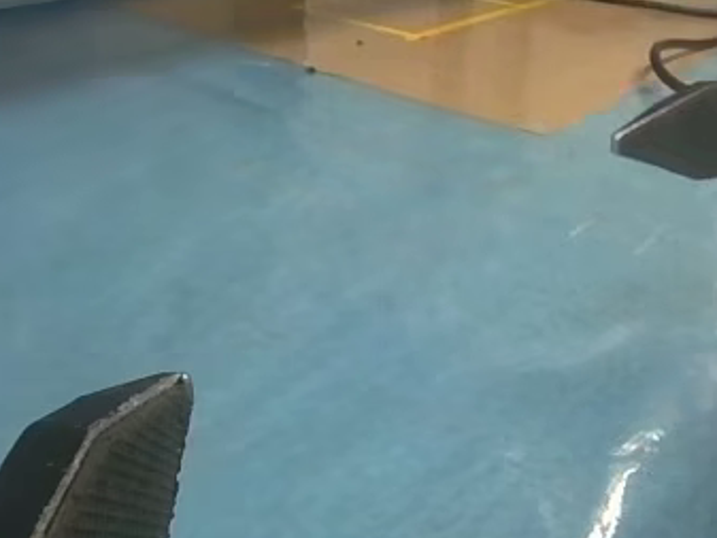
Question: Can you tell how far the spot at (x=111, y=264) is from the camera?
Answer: About 28.2 cm.

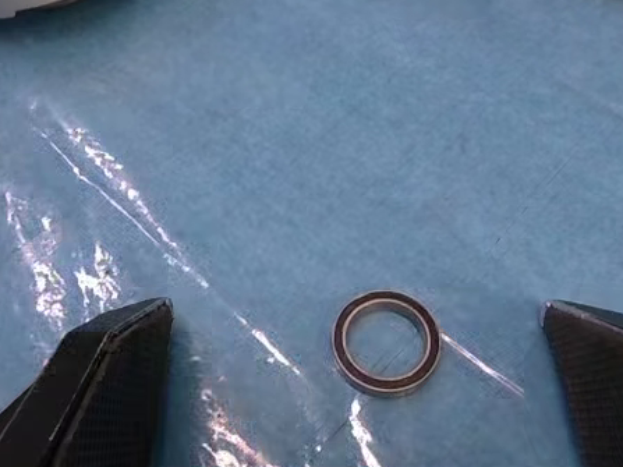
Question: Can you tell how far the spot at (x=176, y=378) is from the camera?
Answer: About 10.0 cm.

